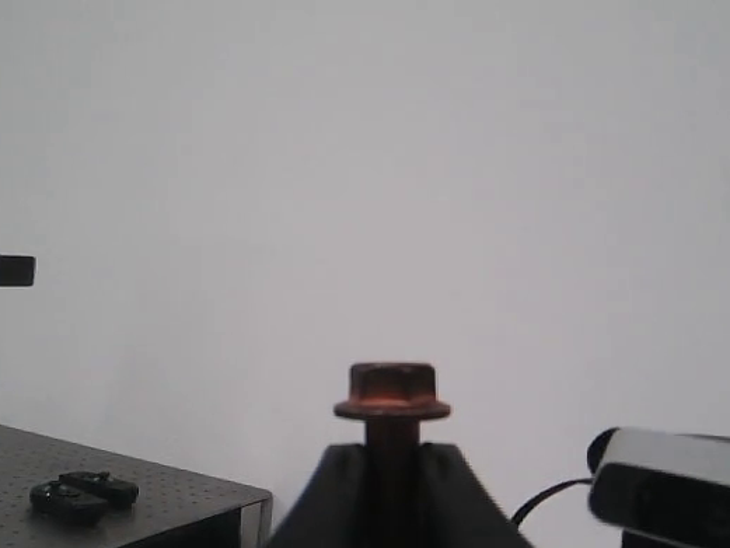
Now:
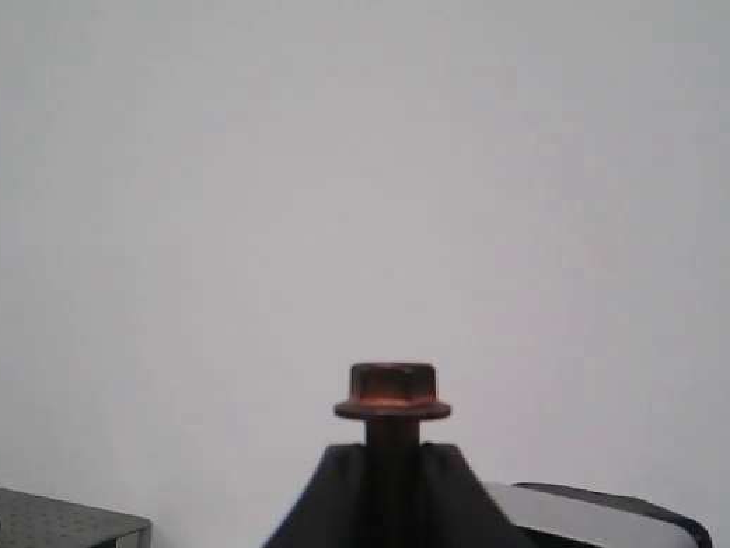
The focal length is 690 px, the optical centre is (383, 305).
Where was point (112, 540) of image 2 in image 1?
[236, 509]
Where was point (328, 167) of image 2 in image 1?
[441, 148]
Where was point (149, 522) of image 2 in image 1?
[270, 493]
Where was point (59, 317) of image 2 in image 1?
[188, 299]
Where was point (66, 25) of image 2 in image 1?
[193, 23]
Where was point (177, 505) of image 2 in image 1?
[296, 479]
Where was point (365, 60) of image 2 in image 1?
[479, 37]
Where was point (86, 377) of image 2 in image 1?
[212, 356]
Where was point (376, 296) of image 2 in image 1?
[490, 277]
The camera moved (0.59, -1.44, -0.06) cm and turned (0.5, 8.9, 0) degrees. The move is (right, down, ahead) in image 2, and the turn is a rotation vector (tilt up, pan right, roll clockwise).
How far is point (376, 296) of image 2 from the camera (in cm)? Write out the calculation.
In image 1: (490, 277)
Lens distortion: small
Corrected for the turn = (490, 277) rotated by (-0.5, -8.9, 0) degrees = (382, 283)
Parallax in y = 283 − 296 = -13 px
Pixels from centre = 283 − 305 = -22 px
Depth = (focal length × move down − pixels from centre × move ahead) ÷ parallax = (690 × (-1.44) − (-22) × (-0.06)) ÷ (-13) = (-993.6 − 1.32) ÷ (-13) = -994.92 ÷ (-13) = 76.5 cm
